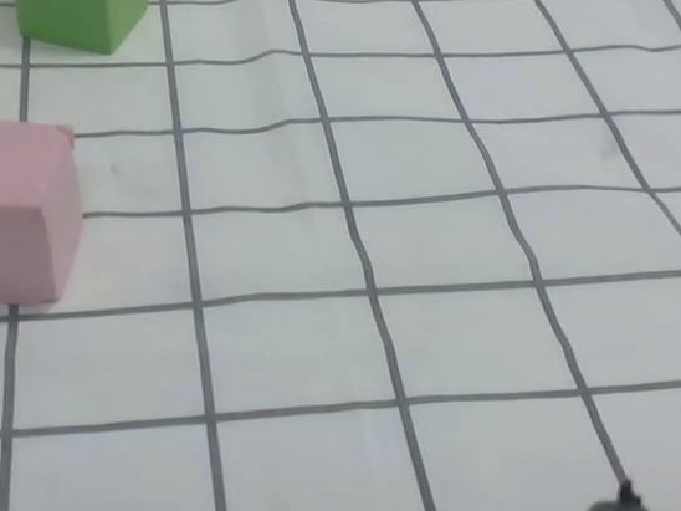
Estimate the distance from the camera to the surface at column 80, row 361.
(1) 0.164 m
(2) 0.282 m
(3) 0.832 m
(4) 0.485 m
2

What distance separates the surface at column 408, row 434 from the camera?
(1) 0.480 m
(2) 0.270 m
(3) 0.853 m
2

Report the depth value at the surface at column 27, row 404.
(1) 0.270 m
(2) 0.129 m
1

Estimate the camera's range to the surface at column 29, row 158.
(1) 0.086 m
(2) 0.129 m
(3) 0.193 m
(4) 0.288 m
4

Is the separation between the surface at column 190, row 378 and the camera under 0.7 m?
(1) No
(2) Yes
2

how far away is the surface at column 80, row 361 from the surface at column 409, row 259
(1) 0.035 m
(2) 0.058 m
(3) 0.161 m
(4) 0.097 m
4

